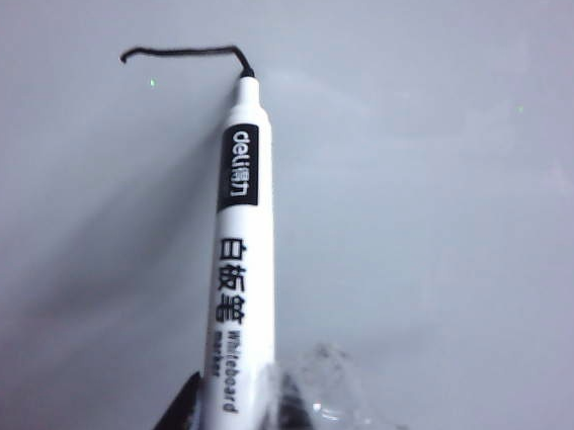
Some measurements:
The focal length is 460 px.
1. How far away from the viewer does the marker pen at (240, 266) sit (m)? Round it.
0.10 metres
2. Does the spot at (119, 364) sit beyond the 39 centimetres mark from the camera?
no
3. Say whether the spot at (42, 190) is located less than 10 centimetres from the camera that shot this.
no
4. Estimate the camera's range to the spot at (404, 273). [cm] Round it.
17 centimetres
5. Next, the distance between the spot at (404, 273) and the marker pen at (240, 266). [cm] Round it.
9 centimetres
